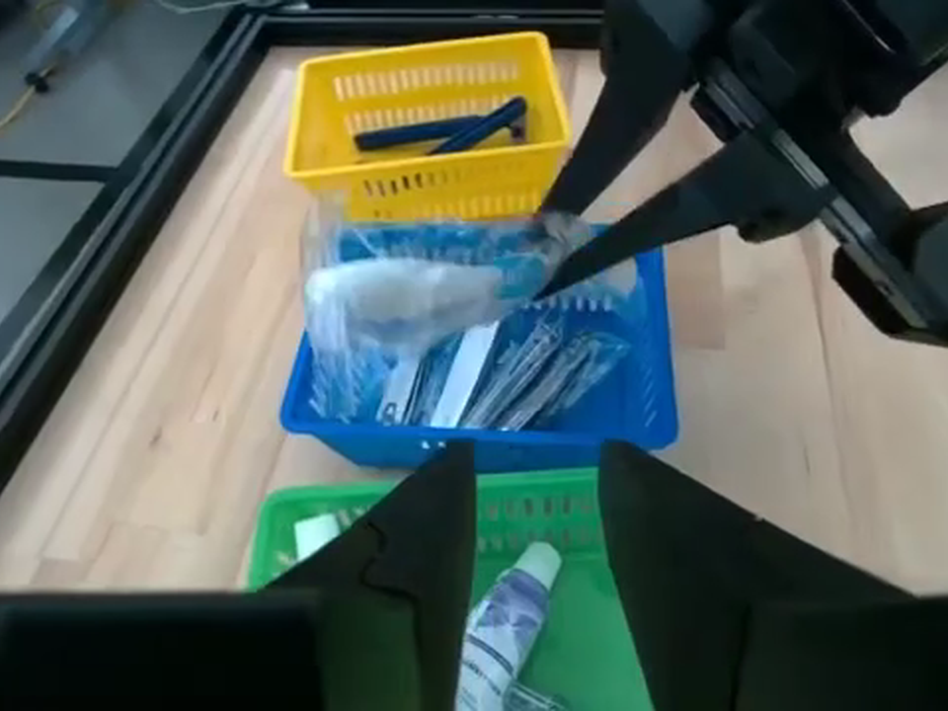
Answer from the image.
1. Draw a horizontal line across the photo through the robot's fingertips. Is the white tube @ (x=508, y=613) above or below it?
below
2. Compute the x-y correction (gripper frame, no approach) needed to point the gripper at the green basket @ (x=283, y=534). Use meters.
left 0.082, then down 0.080
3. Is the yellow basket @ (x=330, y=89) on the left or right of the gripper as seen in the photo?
left
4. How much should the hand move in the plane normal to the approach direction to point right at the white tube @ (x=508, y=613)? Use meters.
left 0.001, then down 0.105
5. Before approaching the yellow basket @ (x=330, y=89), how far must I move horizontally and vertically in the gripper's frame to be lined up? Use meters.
left 0.108, then up 0.080
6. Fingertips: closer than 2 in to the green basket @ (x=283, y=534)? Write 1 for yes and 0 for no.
0
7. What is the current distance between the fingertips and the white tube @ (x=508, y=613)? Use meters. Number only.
0.136
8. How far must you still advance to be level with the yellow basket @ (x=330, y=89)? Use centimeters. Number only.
34.2
